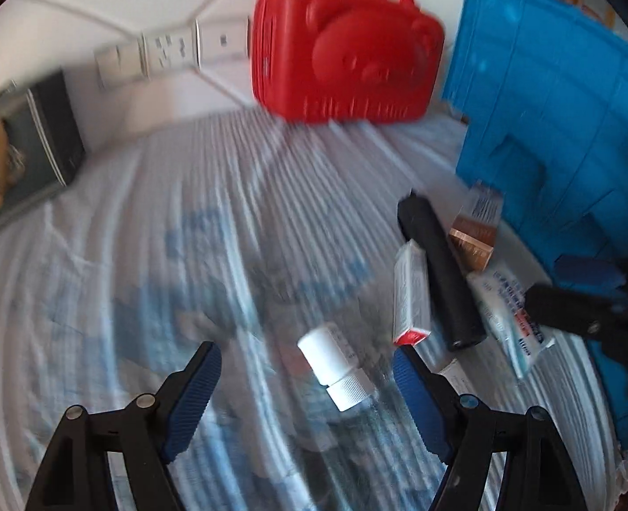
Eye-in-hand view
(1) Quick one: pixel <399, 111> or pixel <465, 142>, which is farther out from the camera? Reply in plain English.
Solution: It would be pixel <399, 111>.
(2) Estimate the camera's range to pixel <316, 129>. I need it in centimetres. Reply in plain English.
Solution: 38.1 cm, roughly.
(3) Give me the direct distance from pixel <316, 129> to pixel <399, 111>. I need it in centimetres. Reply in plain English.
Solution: Close to 14.6 cm.
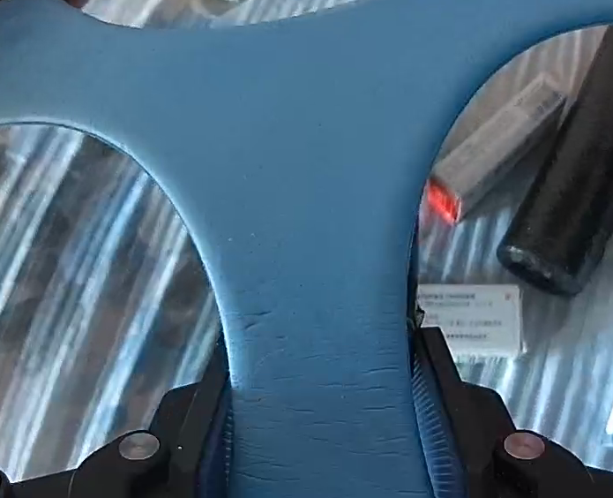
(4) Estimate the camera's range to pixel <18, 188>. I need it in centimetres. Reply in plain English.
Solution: 29.0 cm, roughly.
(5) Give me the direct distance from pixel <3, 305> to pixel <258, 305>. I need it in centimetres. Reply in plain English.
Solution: Close to 21.9 cm.
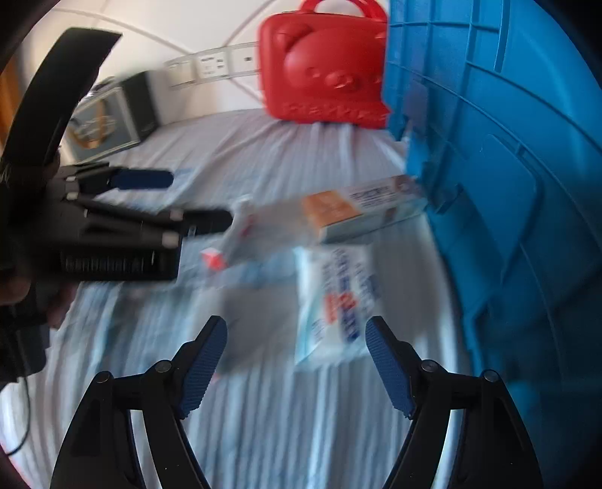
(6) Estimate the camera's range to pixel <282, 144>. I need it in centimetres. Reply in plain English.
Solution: 34.8 cm, roughly.
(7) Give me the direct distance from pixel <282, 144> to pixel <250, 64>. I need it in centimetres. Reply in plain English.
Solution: Close to 25.8 cm.
